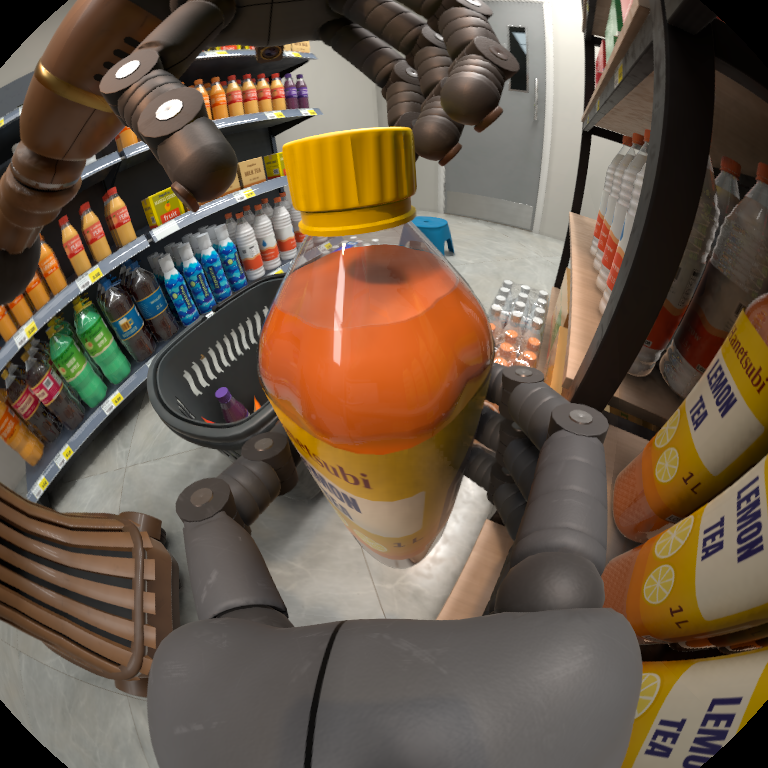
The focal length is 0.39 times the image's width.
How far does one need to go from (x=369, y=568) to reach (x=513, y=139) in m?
2.616

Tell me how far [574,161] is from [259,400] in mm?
2451

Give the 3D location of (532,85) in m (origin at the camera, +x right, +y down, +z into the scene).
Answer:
(1.041, -2.093, 1.152)

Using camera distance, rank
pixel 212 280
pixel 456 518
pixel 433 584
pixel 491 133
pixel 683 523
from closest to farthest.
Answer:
pixel 683 523 → pixel 433 584 → pixel 456 518 → pixel 212 280 → pixel 491 133

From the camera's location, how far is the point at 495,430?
11.5cm

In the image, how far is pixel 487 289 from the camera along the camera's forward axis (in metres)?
1.323

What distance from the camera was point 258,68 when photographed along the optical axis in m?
0.778

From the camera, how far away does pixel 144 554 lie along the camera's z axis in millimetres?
342

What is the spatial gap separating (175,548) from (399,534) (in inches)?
31.63

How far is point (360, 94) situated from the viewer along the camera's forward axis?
1.613m

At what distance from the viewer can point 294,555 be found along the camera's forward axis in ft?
1.918

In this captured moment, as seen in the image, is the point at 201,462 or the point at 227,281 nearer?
the point at 201,462

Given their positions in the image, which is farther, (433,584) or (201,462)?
(201,462)

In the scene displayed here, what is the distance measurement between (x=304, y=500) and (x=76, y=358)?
947mm

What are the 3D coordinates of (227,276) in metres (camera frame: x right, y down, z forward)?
(-0.688, -0.472, 1.135)

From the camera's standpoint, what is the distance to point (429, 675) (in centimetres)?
2.0

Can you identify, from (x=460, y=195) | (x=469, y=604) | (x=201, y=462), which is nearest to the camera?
(x=469, y=604)

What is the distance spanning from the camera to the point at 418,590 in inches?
20.56

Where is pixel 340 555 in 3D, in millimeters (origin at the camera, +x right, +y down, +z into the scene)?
(-96, 380, 585)

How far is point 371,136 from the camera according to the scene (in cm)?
4.4

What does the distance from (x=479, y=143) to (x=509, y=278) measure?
1344 mm

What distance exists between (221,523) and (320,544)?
2.073 feet

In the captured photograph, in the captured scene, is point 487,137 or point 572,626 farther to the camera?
point 487,137
